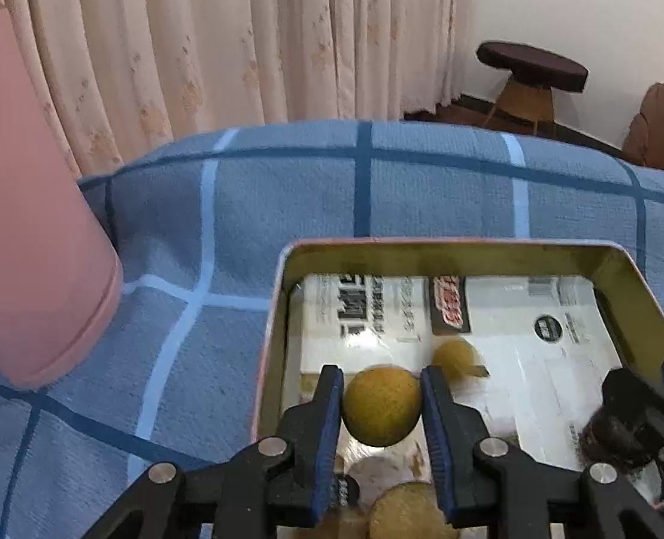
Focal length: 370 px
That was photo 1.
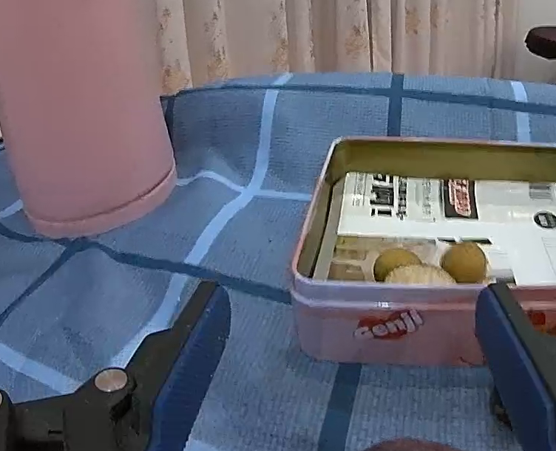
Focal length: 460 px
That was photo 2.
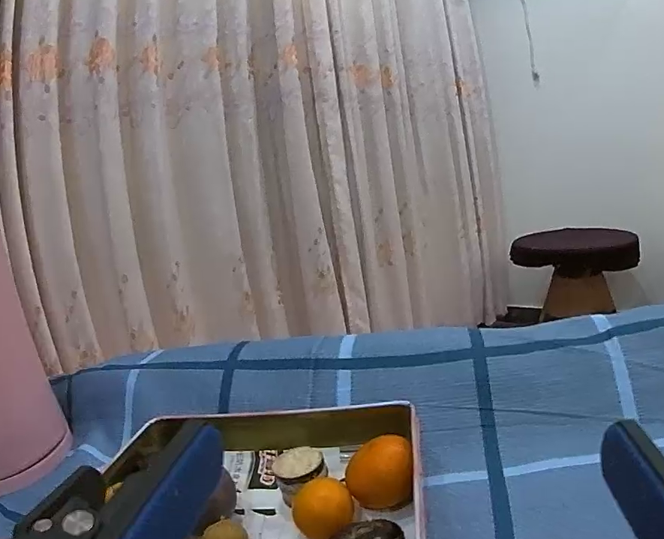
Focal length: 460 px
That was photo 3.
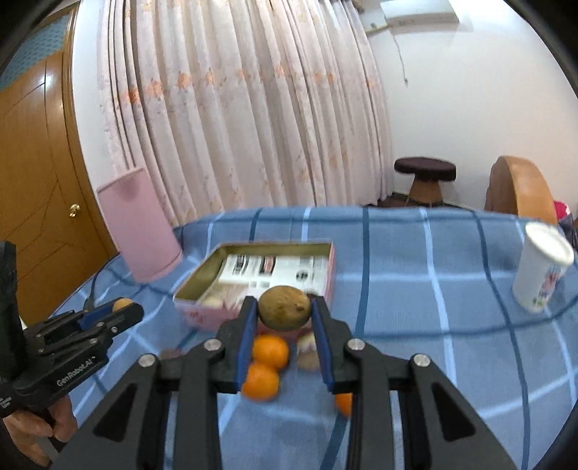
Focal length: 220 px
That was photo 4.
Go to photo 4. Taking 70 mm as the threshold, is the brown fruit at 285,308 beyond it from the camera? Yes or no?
Yes
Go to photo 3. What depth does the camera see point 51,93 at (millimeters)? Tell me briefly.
Around 863 mm.
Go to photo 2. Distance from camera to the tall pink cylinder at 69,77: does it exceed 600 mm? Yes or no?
No
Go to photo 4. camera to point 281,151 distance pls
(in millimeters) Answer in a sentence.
The depth is 1348 mm.
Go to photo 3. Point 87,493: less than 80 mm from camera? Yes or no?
No
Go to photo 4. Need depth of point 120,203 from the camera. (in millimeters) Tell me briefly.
330 mm or so.
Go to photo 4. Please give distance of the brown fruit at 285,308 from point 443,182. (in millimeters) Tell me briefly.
About 2579 mm, straight-line.
